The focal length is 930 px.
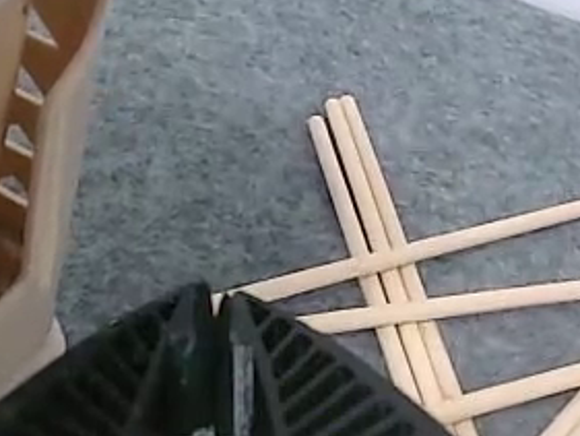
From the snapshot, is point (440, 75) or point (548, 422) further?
point (440, 75)

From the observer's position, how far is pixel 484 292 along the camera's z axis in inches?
11.84

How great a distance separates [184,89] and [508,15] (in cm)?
15.9

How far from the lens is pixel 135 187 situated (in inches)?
11.55

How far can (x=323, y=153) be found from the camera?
0.321 m

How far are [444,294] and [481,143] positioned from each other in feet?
0.243

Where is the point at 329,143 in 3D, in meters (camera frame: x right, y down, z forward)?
(0.014, -0.026, 0.325)

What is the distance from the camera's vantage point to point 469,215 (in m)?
0.322

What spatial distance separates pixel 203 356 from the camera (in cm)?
12.2

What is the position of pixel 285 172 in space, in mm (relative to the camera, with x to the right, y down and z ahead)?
(-1, -15, 314)

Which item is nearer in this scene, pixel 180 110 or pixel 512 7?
pixel 180 110

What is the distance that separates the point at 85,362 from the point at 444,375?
7.11 inches

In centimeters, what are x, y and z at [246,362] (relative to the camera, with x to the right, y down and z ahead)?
(-0.5, 1.8, 12.0)

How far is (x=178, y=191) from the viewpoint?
0.974ft

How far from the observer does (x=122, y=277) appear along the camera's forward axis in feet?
0.886

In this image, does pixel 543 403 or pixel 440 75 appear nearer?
pixel 543 403

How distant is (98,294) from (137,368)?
0.510 ft

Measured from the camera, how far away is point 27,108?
176 mm

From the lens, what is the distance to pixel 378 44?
36.9 cm

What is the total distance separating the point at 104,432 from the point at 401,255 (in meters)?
0.208

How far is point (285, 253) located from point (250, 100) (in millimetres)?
67
